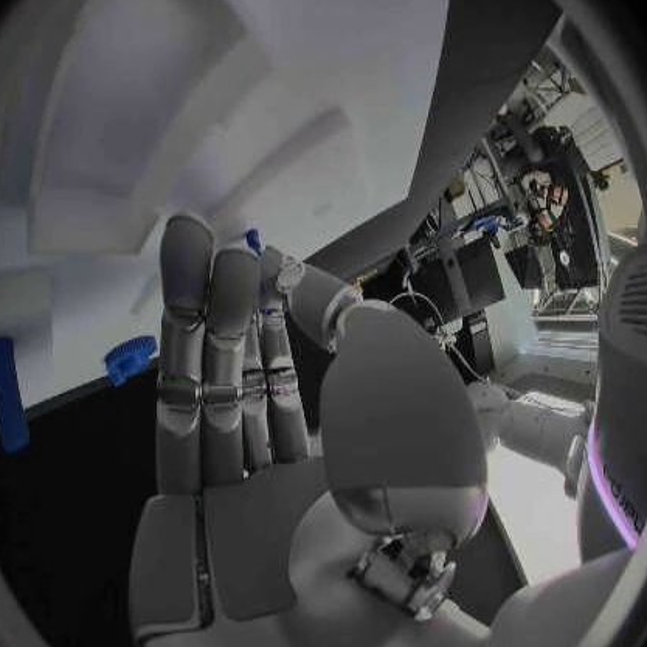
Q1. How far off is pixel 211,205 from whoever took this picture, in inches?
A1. About 3 in.

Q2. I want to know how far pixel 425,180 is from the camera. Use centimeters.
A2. About 19 cm.

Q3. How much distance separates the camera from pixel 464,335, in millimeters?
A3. About 2720 mm.

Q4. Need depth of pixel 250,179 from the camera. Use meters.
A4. About 0.08 m.

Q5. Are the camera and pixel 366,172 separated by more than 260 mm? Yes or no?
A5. No.

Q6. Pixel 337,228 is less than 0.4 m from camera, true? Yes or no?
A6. Yes.

